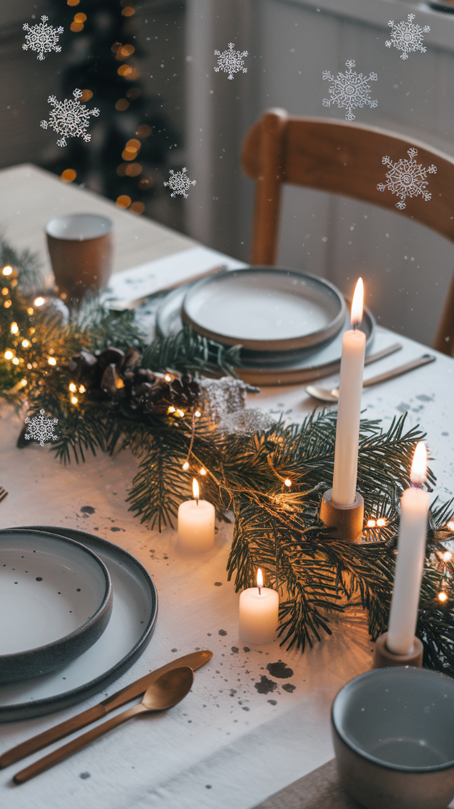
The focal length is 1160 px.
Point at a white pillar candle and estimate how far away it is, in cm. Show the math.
Pixel: (349, 406)
Opposite edges: (342, 505), (360, 278)
Apparent size = sqrt((360 - 342)^2 + (505 - 278)^2) = 228 px
Actual size: about 19.1 cm
Depth = focal length * actual size / apparent size = 1160 * 19.1 / 228 = 97.2 cm
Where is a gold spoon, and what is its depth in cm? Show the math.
Pixel: (149, 703)
Opposite edges: (15, 780), (192, 674)
Apparent size = sqrt((192 - 15)^2 + (780 - 674)^2) = 206 px
Actual size: about 17.0 cm
Depth = focal length * actual size / apparent size = 1160 * 17.0 / 206 = 95.7 cm
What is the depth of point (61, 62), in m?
1.62
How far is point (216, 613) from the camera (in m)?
1.04
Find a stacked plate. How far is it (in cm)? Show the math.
Pixel: (266, 320)
Opposite edges: (163, 301), (370, 341)
Apparent size = sqrt((370 - 163)^2 + (341 - 301)^2) = 211 px
Actual size: about 25.6 cm
Depth = focal length * actual size / apparent size = 1160 * 25.6 / 211 = 140.7 cm
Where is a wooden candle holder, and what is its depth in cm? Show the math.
Pixel: (343, 517)
Opposite edges: (323, 496), (361, 534)
Apparent size = sqrt((361 - 323)^2 + (534 - 496)^2) = 54 px
Actual size: about 4.7 cm
Depth = focal length * actual size / apparent size = 1160 * 4.7 / 54 = 101.0 cm
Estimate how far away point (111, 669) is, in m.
0.96
